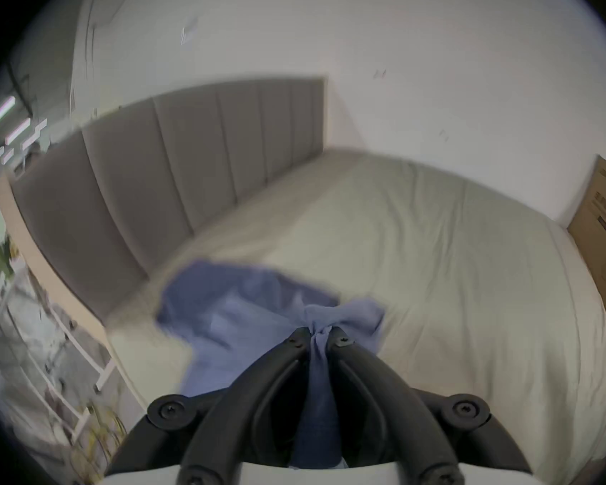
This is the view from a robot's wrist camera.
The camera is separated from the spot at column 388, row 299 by 320 millimeters.
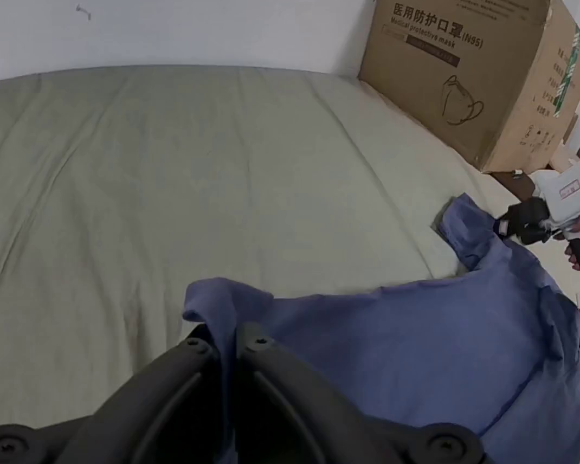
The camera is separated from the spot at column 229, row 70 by 771 millimeters.
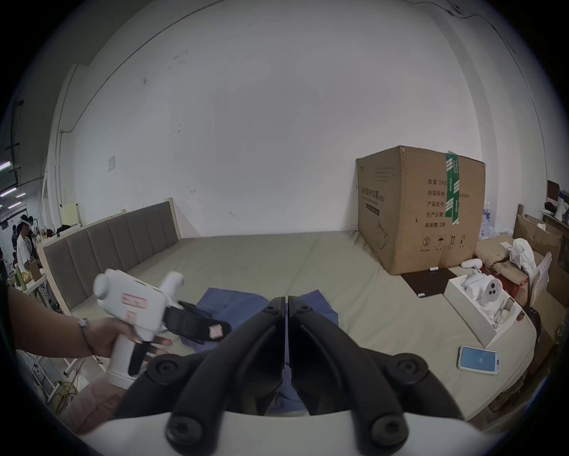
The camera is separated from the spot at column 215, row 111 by 1036 millimeters.
